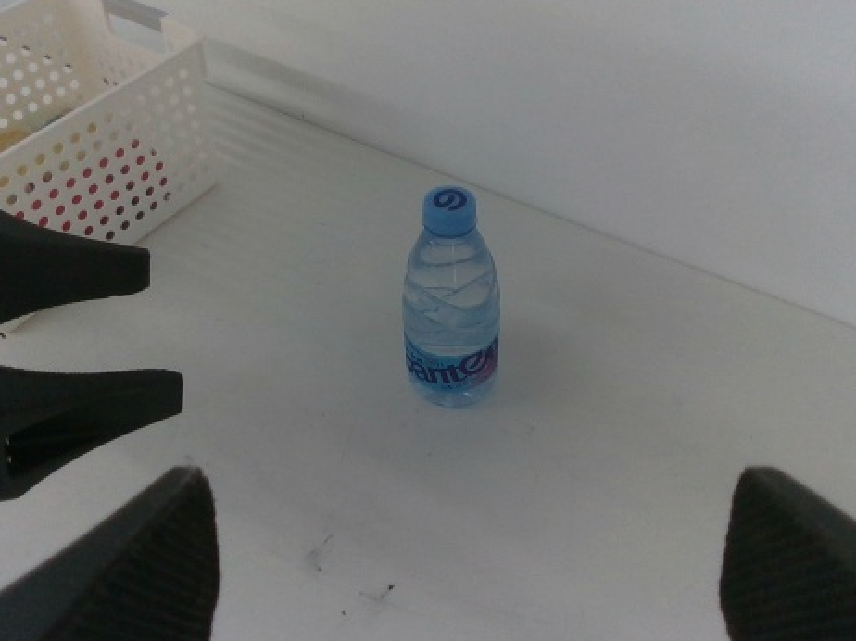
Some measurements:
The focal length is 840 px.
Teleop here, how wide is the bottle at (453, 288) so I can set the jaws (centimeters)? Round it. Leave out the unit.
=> 6
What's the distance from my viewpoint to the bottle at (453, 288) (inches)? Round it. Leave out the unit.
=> 20
